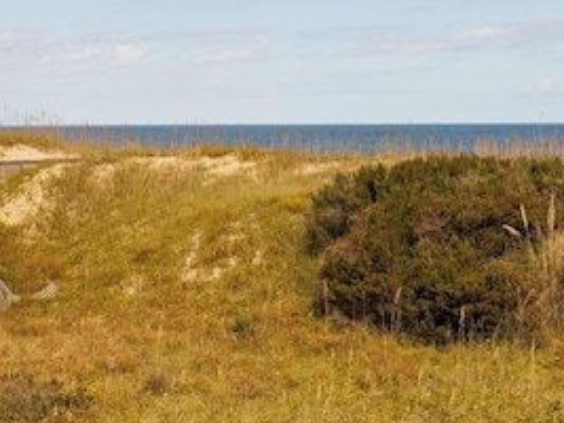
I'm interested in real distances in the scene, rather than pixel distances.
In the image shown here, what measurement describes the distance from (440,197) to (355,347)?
5212 millimetres

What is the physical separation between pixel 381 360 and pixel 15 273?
56.6ft

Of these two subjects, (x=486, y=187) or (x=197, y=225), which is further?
(x=197, y=225)

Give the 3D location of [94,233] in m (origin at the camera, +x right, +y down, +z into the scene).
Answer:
(-7.05, 0.78, 36.09)

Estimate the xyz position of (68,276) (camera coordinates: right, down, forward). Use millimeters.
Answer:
(-7114, 2116, 32330)

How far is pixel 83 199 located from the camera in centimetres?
3897

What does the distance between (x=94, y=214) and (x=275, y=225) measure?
10.2 m

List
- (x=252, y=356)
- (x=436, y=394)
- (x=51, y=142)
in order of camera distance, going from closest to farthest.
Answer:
(x=436, y=394) < (x=252, y=356) < (x=51, y=142)

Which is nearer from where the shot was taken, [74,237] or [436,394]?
[436,394]

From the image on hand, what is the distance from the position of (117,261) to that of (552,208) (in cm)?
1654

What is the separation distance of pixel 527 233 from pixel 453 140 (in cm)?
2292

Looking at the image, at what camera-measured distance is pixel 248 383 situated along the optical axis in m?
18.7

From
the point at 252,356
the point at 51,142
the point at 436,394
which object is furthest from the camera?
the point at 51,142

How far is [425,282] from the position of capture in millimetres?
21515

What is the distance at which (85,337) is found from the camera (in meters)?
24.2

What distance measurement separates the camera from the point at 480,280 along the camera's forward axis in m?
21.1

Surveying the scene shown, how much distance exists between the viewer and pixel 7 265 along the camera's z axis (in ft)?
111

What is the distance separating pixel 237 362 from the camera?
68.0 feet

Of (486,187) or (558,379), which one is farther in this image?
(486,187)

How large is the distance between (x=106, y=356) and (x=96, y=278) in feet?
32.6

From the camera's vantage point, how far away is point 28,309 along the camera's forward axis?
2910 centimetres

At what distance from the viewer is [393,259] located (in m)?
22.8

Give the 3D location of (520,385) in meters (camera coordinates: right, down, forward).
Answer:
(4.54, 3.31, 17.36)
